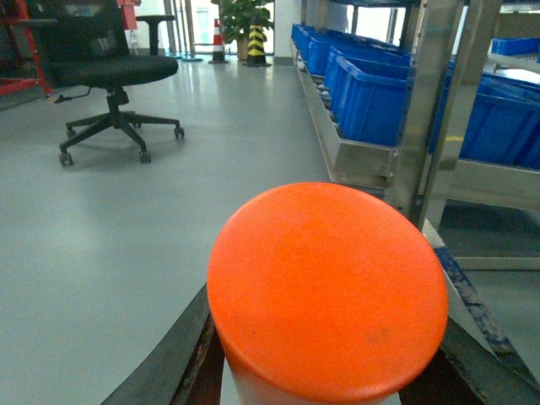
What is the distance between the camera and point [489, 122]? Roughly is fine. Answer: 817 mm
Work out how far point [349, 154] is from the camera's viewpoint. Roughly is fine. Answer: 814 mm
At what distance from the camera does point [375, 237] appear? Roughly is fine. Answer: 66 mm
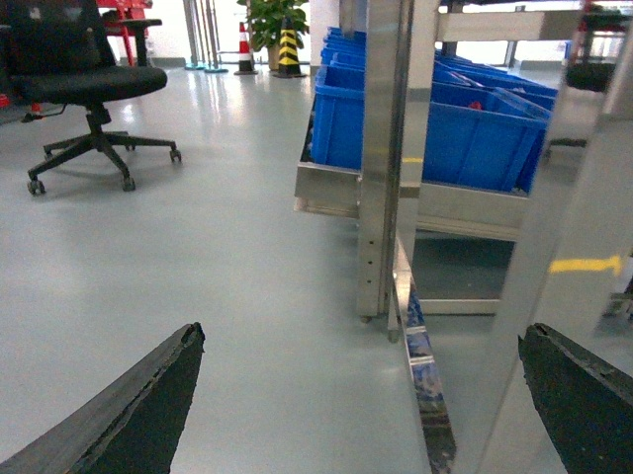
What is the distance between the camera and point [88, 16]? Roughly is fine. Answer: 1687 mm
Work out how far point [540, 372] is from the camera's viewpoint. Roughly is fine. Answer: 92 mm
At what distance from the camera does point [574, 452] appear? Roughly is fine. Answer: 83 mm
